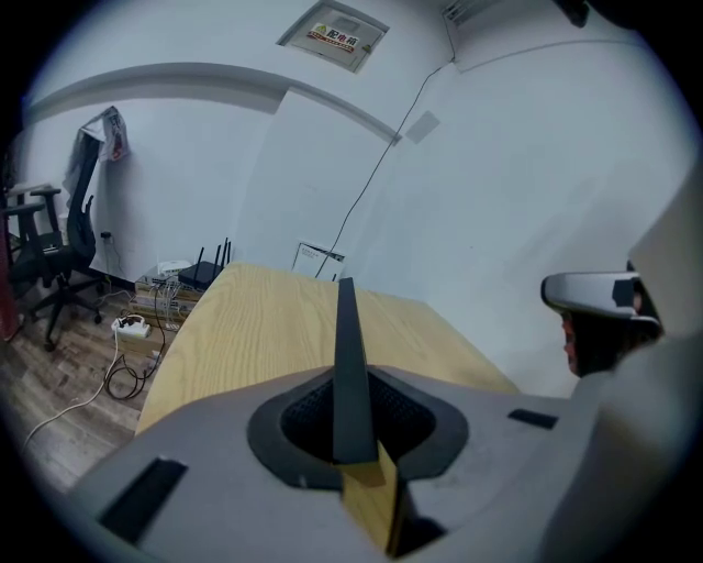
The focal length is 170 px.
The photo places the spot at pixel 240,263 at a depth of 31 centimeters.
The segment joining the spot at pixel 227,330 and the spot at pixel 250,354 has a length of 4 centimeters.
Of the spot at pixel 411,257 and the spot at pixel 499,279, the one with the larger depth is the spot at pixel 411,257.
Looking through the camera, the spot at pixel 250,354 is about 15 centimeters away.
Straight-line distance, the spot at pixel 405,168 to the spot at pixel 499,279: 76 centimeters.
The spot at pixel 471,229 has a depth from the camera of 47 centimeters.
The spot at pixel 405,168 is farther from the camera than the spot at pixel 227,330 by 64 centimeters.
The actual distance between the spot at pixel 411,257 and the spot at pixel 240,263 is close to 61 centimeters.
